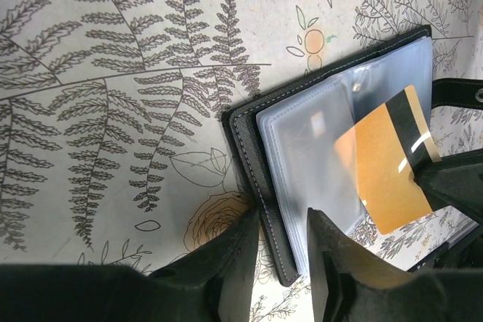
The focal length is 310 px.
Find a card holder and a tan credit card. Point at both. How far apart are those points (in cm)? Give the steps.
Card holder: pixel (456, 92), depth ≈ 21.6 cm
Tan credit card: pixel (370, 145), depth ≈ 17.4 cm
Difference across the image ≈ 8.2 cm
Depth difference = 21.6 − 17.4 = 4.2 cm
Straight-line distance = √(difference across the image² + depth difference²) = √(8.2² + 4.2²) = 9.2 cm
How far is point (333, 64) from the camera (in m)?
0.158
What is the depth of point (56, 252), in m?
0.102
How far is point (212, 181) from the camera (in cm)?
13.3
